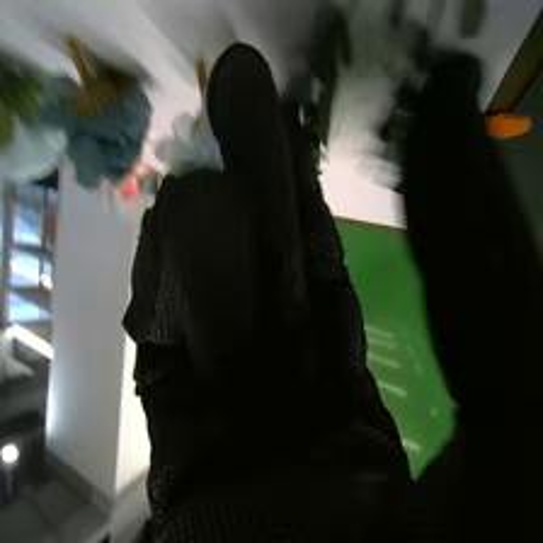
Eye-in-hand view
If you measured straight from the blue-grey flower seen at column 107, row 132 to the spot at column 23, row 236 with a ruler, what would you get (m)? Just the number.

5.44

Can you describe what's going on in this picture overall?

Large black gripper fingers fill the middle and right of the view, in front of a white surface and a green panel. Blurry flower-like shapes in blue-grey and other colours are along the top. On the left there is a pale upright wall or column, with a darker area, bright lights and windows beyond it.

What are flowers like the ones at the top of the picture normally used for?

Decoration

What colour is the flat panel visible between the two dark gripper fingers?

The flat panel is green.

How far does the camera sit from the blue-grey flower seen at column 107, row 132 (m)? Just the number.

0.12

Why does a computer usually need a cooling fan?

A fan moves heat away from parts such as the processor so they don't overheat.

